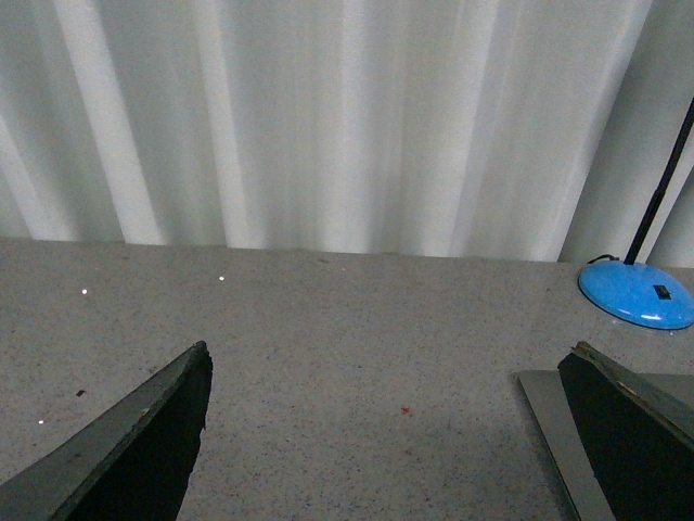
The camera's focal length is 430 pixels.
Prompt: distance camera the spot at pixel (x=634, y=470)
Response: About 0.078 meters

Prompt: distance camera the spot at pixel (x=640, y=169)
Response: About 0.579 meters

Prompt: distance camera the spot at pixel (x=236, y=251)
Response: About 0.633 meters

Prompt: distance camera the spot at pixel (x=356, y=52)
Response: About 0.496 meters

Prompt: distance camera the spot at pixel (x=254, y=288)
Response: About 0.554 meters

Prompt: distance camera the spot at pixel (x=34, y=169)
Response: About 0.577 meters

